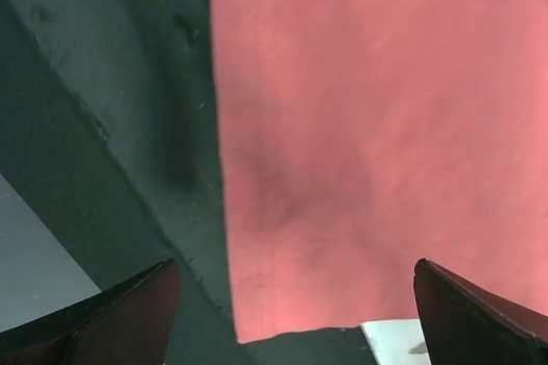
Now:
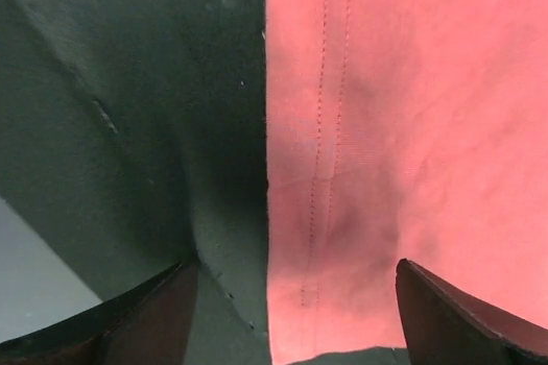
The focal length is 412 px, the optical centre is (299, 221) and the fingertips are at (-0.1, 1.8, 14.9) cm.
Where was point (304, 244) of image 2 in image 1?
[256, 232]
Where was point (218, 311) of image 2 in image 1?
[191, 293]
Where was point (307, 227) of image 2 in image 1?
[257, 218]
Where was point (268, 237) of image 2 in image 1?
[226, 226]
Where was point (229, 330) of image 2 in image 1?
[200, 310]
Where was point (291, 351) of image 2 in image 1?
[254, 330]
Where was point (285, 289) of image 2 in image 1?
[244, 272]
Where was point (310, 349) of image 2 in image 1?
[270, 328]
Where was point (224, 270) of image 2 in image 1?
[195, 255]
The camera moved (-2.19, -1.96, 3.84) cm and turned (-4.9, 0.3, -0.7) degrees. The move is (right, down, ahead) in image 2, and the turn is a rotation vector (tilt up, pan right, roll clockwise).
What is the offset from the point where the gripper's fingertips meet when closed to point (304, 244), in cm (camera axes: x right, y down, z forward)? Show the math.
Same point in image 1: (256, 232)
Lens distortion: small
Without the rotation = (256, 232) rotated by (4.9, -0.3, 0.7) degrees = (254, 196)
Disparity in x = 254 - 304 = -50 px
Pixels from centre = 254 - 299 = -45 px
Depth = (focal length * move right - pixels from centre * move ahead) / disparity = (412 * (-2.19) - (-45) * 3.84) / (-50) = (-902.28 - (-172.8)) / (-50) = -729.48 / (-50) = 14.6 cm
Right of the camera = (x - centre x) * depth / focal length = (304 - 299) * 14.6 / 412 = 0.2 cm
Down from the camera = (y - centre y) * depth / focal length = (244 - 221) * 14.6 / 412 = 0.8 cm
From the fingertips = (right, down, depth) - fingertips = (0.2, 0.8, 14.6) - (-0.1, 1.8, 14.9) = (0.3, -1.0, -0.3) cm
Between the fingers? maybe
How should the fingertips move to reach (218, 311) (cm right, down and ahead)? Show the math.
Same point in image 1: (191, 293)
Lens distortion: small
Without the rotation = (191, 293) rotated by (4.9, -0.3, 0.7) degrees = (189, 256)
Disparity in y = 256 - 311 = -55 px
Pixels from centre = 256 - 221 = 35 px
Depth = (focal length * move down - pixels from centre * move ahead) / disparity = (412 * (-1.96) - 35 * 3.84) / (-55) = (-807.52 - 134.4) / (-55) = -941.92 / (-55) = 17.1 cm
Right of the camera = (x - centre x) * depth / focal length = (218 - 299) * 17.1 / 412 = -3.4 cm
Down from the camera = (y - centre y) * depth / focal length = (311 - 221) * 17.1 / 412 = 3.7 cm
From the fingertips = (right, down, depth) - fingertips = (-3.4, 3.7, 17.1) - (-0.1, 1.8, 14.9) = (-3.3, 1.9, 2.2) cm
Between the fingers? no
